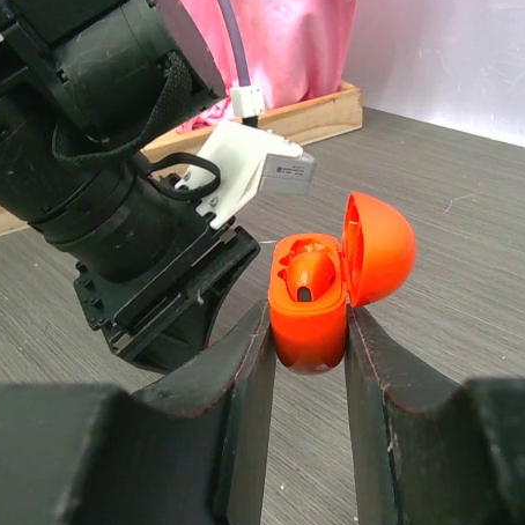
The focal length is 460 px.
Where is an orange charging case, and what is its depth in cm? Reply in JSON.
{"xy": [320, 272], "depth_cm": 11.8}
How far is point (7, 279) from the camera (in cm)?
41.9
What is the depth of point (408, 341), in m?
0.335
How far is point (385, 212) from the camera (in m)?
0.121
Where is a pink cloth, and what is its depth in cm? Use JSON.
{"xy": [295, 17], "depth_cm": 50.4}
